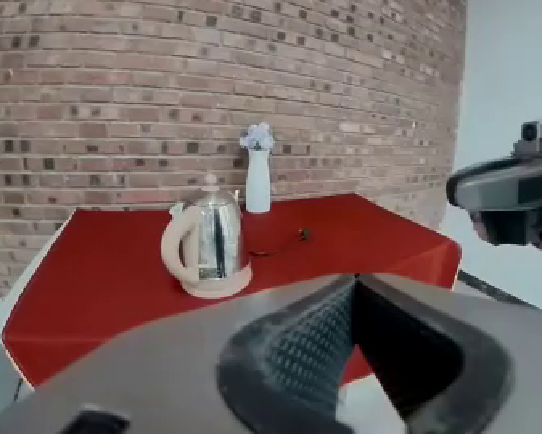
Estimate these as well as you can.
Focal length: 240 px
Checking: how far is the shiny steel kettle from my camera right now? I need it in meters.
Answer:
0.505
